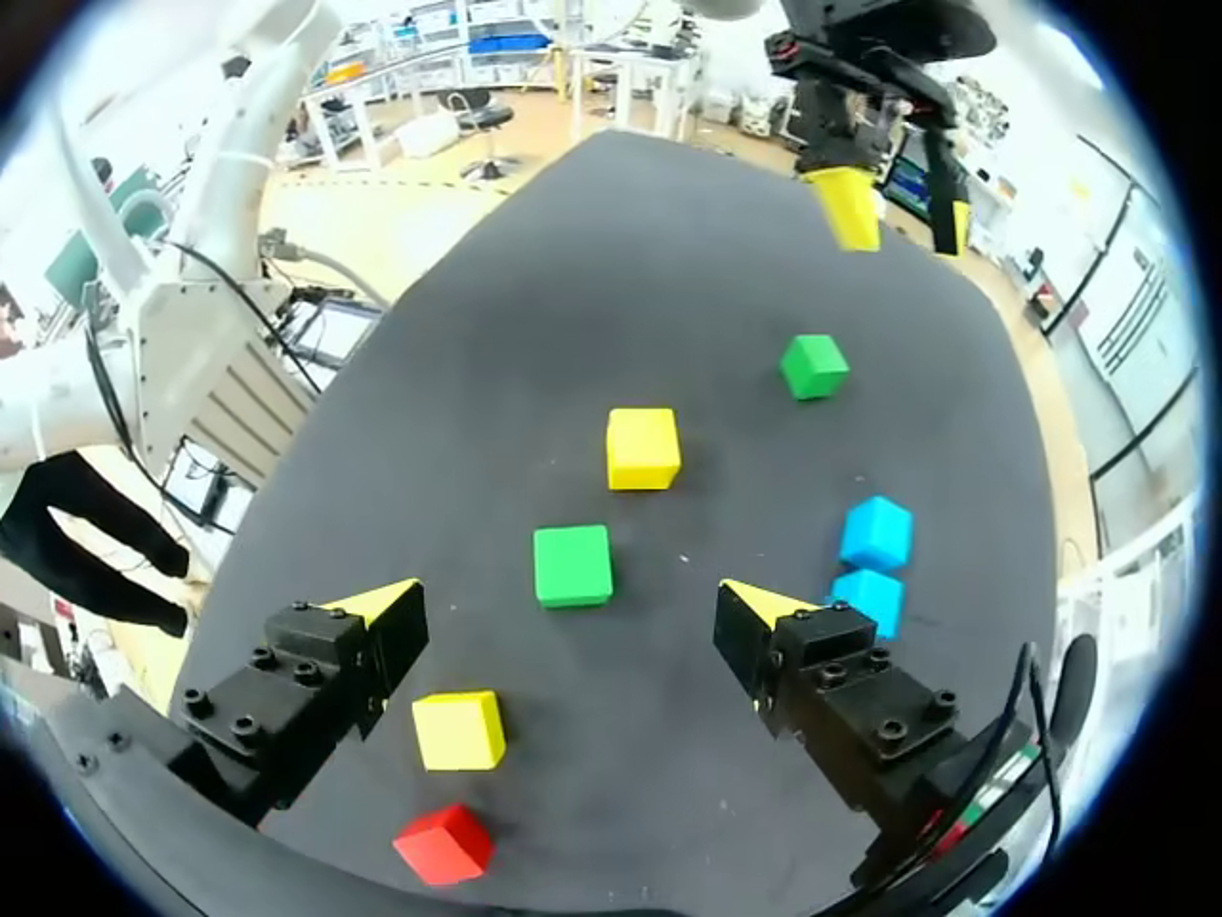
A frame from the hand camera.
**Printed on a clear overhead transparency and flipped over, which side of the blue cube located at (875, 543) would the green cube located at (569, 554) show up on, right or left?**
right

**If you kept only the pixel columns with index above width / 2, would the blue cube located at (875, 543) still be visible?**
yes

